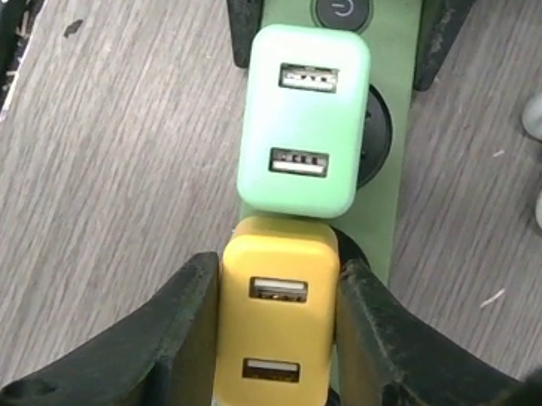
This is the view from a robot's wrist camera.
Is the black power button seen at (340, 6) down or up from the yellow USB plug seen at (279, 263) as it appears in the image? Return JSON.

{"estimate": "up"}

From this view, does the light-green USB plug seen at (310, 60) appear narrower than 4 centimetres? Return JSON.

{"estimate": true}

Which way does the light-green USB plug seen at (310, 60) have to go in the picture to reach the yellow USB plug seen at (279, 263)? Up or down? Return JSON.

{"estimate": "down"}

